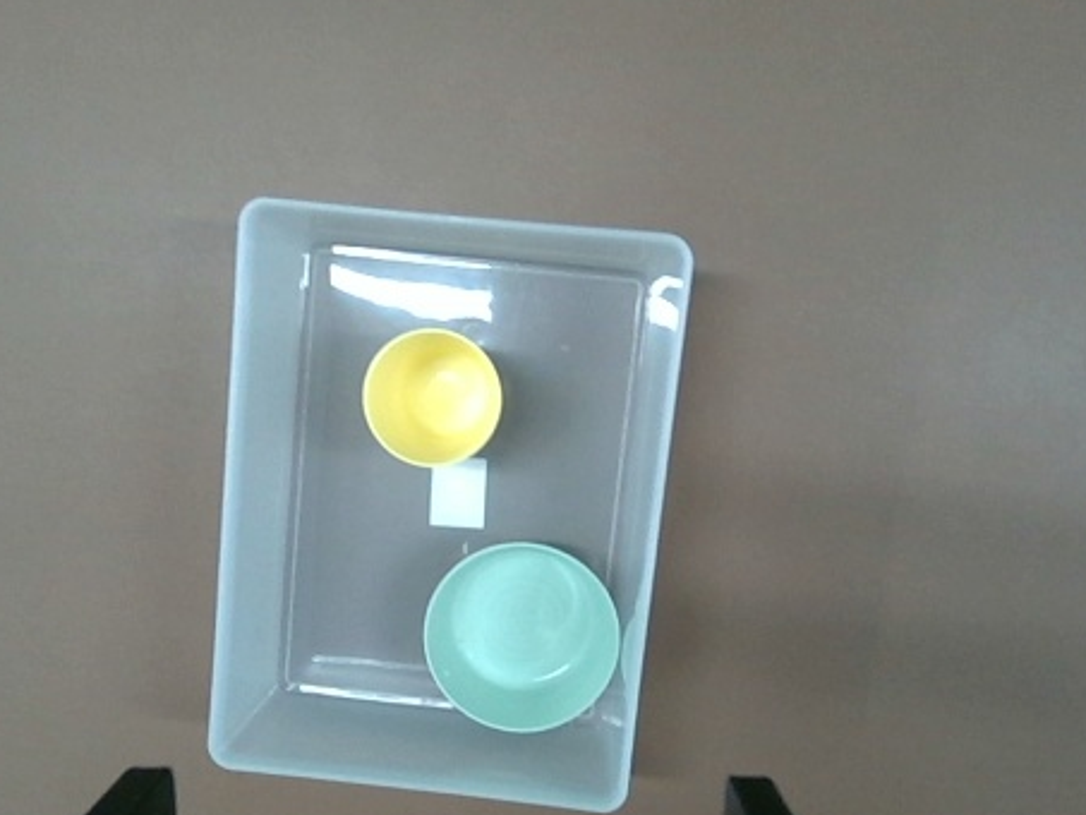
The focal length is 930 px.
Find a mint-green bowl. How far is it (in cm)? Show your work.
Pixel: (521, 624)
Opposite edges: (479, 551), (565, 723)
Apparent size = √((565 − 479)² + (723 − 551)²) = 192 px
True size ≈ 12.2 cm
Distance = focal length × true size ÷ apparent size = 930 × 12.2 ÷ 192 = 59.1 cm
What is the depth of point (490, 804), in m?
0.634
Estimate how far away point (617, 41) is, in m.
0.571
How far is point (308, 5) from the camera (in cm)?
57.7
